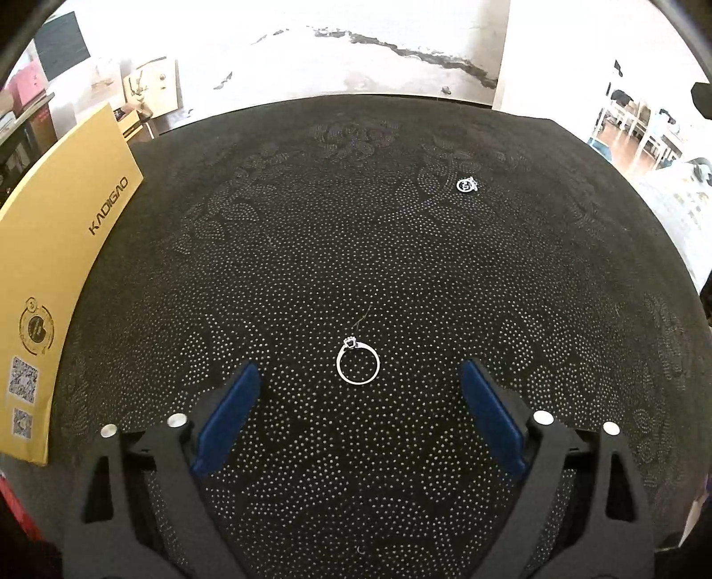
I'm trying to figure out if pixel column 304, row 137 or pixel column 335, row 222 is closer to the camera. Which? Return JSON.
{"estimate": "pixel column 335, row 222"}

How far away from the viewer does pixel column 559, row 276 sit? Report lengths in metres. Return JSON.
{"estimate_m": 0.149}

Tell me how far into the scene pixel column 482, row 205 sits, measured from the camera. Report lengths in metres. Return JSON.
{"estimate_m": 0.183}

